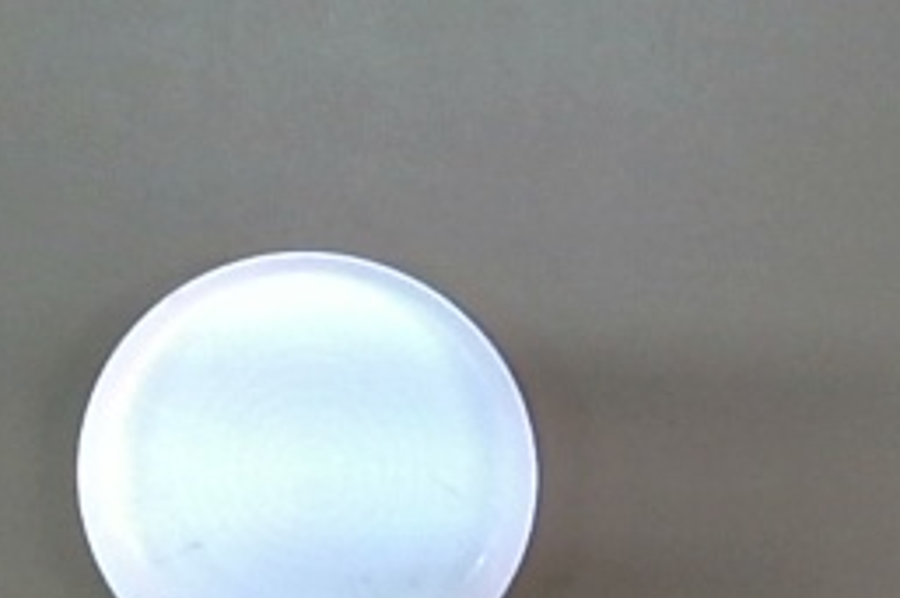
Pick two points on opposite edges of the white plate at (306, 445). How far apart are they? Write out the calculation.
True span ≈ 18.5 cm
Opposite edges: (78, 475), (534, 475)
Span in the image = 534 - 78 = 456 px
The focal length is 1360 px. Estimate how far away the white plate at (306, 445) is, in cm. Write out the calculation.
Depth = focal length × true span / span in the image = 1360 × 18.5 / 456 = 55.2 cm
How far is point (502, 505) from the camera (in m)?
0.555
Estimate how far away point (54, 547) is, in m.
0.570
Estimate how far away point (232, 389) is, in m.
0.556
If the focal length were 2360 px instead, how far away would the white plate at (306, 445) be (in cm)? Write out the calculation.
Depth = focal length × true span / span in the image = 2360 × 18.5 / 456 = 95.7 cm
